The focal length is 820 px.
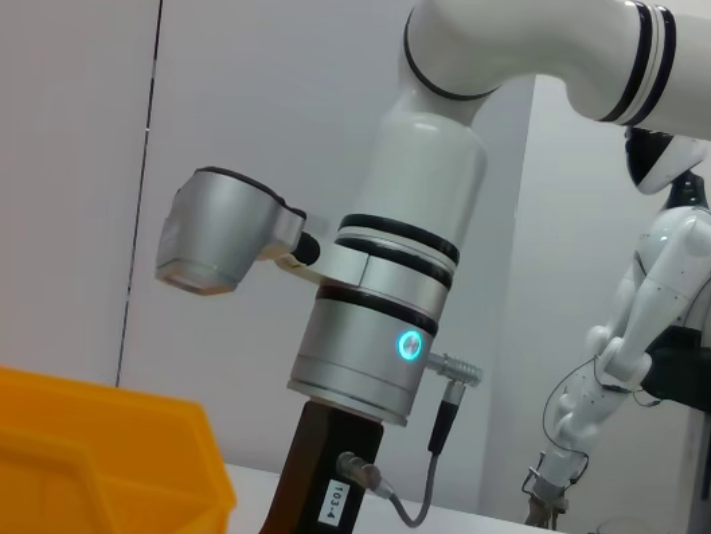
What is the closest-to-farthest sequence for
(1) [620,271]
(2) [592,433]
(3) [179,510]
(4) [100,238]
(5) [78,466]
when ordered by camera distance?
(5) [78,466] < (3) [179,510] < (4) [100,238] < (2) [592,433] < (1) [620,271]

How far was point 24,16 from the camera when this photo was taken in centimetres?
65.4

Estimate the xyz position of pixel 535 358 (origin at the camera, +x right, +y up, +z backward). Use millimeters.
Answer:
(522, -266, -2392)

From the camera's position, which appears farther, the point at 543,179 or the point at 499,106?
the point at 543,179

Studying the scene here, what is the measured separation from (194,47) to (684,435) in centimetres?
194.3

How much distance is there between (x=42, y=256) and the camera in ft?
2.36

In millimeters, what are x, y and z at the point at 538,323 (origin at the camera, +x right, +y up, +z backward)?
(529, -164, -2389)

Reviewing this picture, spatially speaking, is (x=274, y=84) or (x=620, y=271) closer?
(x=274, y=84)

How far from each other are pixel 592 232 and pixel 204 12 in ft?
5.64

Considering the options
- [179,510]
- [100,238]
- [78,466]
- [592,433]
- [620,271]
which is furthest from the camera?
[620,271]

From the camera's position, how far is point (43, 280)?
0.73 m

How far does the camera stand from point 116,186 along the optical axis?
0.83 meters

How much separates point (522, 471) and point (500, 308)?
1.70 m

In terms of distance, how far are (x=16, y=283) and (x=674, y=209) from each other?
65.69 inches

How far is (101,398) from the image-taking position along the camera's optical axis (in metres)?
0.56

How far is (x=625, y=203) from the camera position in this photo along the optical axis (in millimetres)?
2355

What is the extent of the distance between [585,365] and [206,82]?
4.547ft

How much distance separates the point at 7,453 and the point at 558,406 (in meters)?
1.75

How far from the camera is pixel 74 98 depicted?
73.9 cm

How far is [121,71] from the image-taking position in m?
0.82

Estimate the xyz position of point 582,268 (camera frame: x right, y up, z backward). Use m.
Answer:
(0.648, -0.004, -2.367)

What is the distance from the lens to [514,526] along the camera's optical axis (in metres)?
0.76

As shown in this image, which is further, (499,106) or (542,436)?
(542,436)
